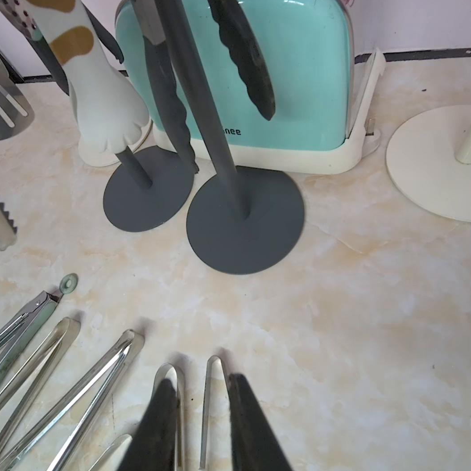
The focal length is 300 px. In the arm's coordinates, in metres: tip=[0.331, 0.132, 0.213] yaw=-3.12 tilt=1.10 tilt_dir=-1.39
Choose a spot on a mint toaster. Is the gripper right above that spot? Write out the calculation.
Mint toaster: at (297, 15)
Going straight down, the gripper lands at: (273, 428)
Offset right in the picture ~ 0.068 m
Offset up in the picture ~ 0.234 m
Picture right, in the arm's axes = (cos(yaw), sin(yaw)) = (cos(-3.12), sin(-3.12)) = (-1.000, -0.022)
Picture up, in the arm's axes = (-sin(yaw), cos(yaw)) = (0.022, -1.000)
Move = offset right * picture right + offset up * picture up = 0.068 * (-1.000, -0.022) + 0.234 * (0.022, -1.000) = (-0.063, -0.235) m
New position = tip + move = (0.331, 0.132) + (-0.063, -0.235) = (0.268, -0.103) m
Length of the move = sqrt((-0.063)**2 + (-0.235)**2) = 0.243 m
Lined up (within 0.02 m)? 0.243 >= 0.02, so no
